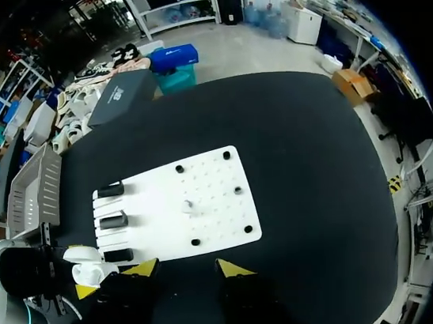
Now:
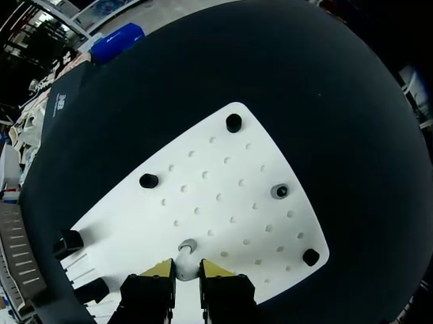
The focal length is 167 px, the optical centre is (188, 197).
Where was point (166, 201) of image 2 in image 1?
[184, 181]
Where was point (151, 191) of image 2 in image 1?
[178, 174]
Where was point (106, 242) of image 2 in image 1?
[139, 194]
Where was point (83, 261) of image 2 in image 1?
[116, 204]
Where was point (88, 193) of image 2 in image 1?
[138, 165]
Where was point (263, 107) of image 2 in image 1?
[245, 151]
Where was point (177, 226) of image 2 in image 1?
[185, 194]
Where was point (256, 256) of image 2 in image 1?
[218, 219]
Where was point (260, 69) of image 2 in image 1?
[253, 131]
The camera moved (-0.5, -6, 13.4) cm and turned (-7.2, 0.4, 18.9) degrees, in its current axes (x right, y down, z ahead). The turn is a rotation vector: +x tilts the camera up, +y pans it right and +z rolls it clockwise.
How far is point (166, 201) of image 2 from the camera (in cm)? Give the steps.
Match in image 1: (184, 181)
Lens distortion: small
Corrected for the turn = (184, 181) rotated by (7.2, -0.4, -18.9) degrees = (174, 162)
Disparity in y = 162 - 201 = -39 px
Pixels from centre = 162 - 197 = -35 px
Depth = (focal length · move down - pixels from centre · move ahead) / disparity = (167 · (-6) - (-35) · 13.4) / (-39) = (-1002 - (-469)) / (-39) = -533 / (-39) = 13.7 cm
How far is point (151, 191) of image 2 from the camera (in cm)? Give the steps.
Match in image 1: (178, 174)
Lens distortion: small
Corrected for the turn = (178, 174) rotated by (7.2, -0.4, -18.9) degrees = (166, 157)
Disparity in y = 157 - 191 = -34 px
Pixels from centre = 157 - 197 = -40 px
Depth = (focal length · move down - pixels from centre · move ahead) / disparity = (167 · (-6) - (-40) · 13.4) / (-34) = (-1002 - (-536)) / (-34) = -466 / (-34) = 13.7 cm
